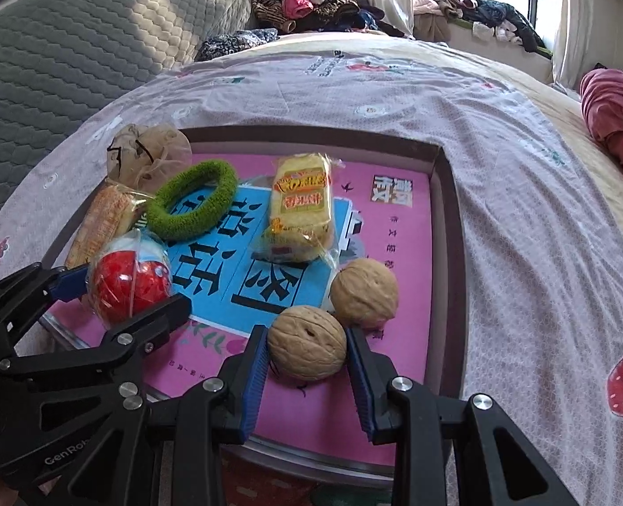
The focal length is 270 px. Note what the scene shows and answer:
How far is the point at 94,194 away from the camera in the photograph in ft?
0.656

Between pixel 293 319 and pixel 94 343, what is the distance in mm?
144

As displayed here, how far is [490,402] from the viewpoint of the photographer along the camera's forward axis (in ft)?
0.198

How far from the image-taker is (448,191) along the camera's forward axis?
16.8cm

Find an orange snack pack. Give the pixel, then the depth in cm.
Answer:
[102, 223], 15.4 cm

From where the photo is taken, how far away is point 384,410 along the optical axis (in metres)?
0.068

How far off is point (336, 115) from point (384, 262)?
19.9cm

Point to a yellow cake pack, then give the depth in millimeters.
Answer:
[302, 205], 158 millimeters

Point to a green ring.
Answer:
(195, 206)

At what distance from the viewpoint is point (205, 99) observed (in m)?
0.356

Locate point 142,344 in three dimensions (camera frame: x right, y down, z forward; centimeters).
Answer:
(-7.2, 3.9, 9.6)

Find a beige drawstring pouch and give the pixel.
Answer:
(146, 151)

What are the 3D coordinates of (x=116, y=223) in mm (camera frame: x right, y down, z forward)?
(-141, -23, 160)

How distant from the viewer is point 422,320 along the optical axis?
13.4cm

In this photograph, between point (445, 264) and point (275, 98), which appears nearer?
point (445, 264)

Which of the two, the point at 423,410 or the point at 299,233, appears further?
the point at 299,233

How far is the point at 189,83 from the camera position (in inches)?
17.88

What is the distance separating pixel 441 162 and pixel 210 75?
52.2cm

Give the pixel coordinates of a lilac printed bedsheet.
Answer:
(533,218)

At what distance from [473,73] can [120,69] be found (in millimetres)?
988

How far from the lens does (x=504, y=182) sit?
0.203 meters
